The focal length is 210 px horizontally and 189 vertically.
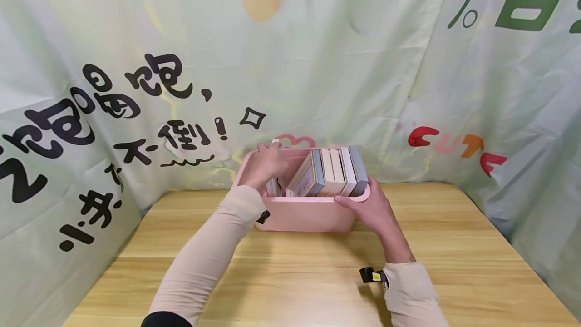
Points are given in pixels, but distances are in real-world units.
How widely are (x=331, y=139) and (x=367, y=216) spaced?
10.79 inches

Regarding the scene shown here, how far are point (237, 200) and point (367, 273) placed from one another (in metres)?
0.29

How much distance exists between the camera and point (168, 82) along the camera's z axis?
489 mm

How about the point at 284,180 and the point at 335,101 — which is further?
the point at 284,180

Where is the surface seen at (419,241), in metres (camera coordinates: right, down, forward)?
(0.326, 0.212, 0.521)

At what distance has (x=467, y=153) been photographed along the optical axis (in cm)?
57.2

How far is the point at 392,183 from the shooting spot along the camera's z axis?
702mm

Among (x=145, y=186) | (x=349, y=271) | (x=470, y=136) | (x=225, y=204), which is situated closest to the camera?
(x=225, y=204)

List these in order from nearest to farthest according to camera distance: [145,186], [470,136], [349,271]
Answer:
[349,271] → [470,136] → [145,186]

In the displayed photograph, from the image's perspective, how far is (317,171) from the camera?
51.4 centimetres

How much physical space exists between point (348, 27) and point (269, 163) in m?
0.32

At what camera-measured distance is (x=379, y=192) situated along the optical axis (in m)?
0.45

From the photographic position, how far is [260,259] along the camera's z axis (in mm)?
521

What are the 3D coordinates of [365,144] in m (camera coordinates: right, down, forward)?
(0.222, -0.058, 0.597)

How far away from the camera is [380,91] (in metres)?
0.48

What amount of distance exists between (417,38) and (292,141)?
1.215 ft

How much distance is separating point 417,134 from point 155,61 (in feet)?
2.19

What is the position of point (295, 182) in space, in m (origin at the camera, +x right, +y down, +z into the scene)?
(0.026, 0.066, 0.647)

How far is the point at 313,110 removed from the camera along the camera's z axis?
0.53m

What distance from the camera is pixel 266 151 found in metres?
0.48

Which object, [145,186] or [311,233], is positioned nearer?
[311,233]

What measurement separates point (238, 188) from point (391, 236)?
28.6 centimetres
